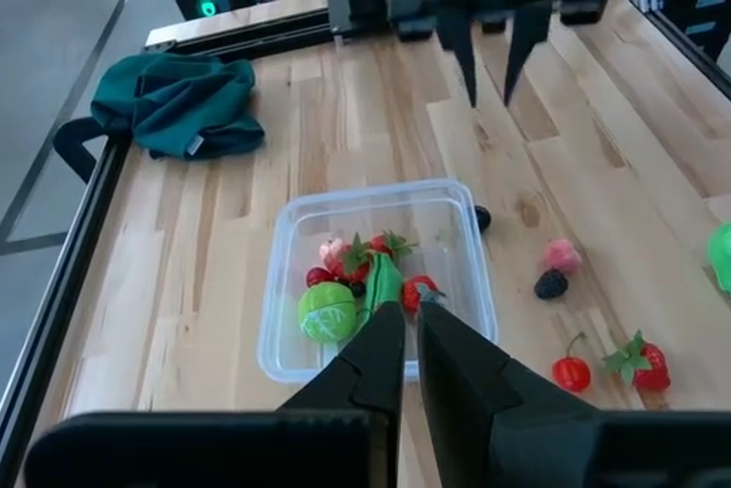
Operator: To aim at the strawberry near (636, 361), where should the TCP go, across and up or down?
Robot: right: 6.9 inches, down: 5.0 inches
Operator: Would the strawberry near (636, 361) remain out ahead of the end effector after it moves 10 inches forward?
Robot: no
